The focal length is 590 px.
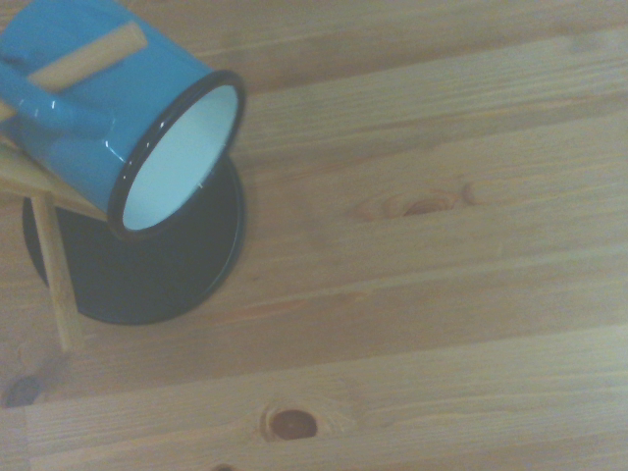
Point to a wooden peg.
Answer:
(86, 59)

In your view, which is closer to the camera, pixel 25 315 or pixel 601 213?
pixel 601 213

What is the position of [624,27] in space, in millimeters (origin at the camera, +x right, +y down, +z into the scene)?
(209, -144, 399)

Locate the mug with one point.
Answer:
(89,109)

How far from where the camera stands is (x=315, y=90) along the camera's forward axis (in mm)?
417

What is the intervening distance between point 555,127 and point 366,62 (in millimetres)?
134

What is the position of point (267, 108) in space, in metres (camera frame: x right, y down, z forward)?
(-0.031, -0.095, 0.419)

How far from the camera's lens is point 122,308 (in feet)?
1.330

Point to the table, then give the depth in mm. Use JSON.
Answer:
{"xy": [442, 295], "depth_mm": 394}

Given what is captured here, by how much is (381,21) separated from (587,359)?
0.264 m

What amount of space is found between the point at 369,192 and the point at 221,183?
0.101m

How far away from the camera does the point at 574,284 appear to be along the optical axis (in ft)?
1.268

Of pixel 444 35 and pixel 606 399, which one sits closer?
pixel 606 399

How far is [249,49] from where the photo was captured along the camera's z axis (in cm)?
42.4

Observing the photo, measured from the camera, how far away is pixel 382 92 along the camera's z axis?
1.350ft

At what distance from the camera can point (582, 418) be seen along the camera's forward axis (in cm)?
37.8

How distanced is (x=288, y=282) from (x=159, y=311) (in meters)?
0.090

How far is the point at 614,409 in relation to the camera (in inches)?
14.82

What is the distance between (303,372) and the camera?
1.310ft
